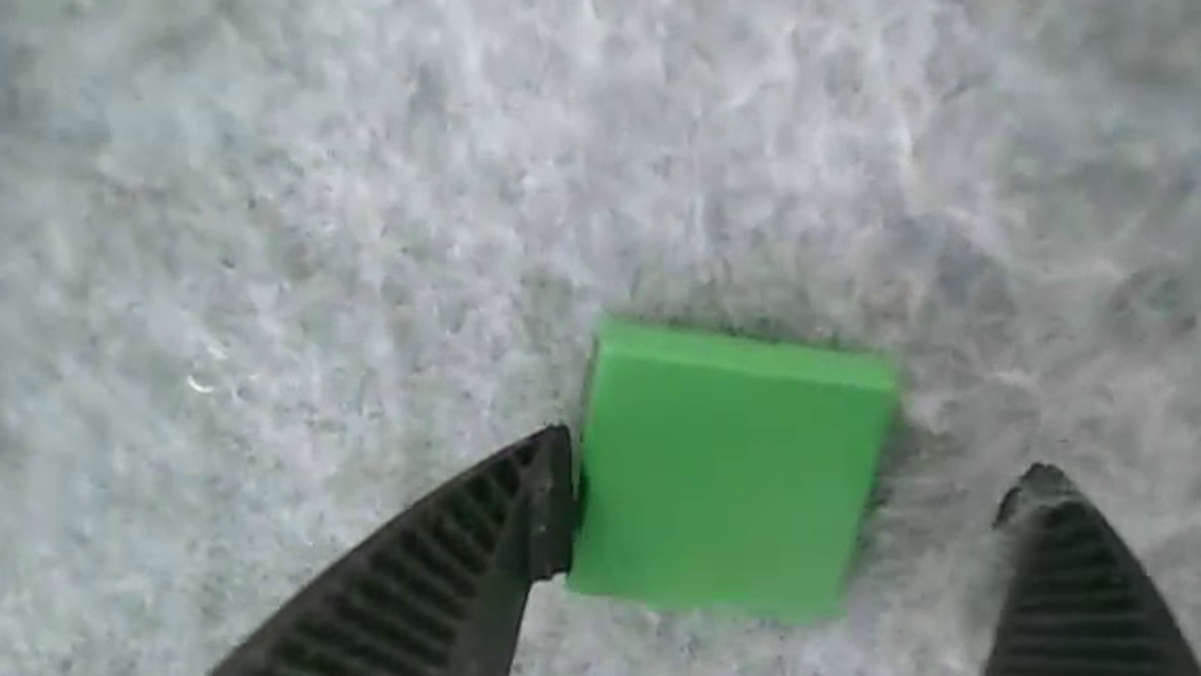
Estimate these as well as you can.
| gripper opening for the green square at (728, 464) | 3.6 cm |
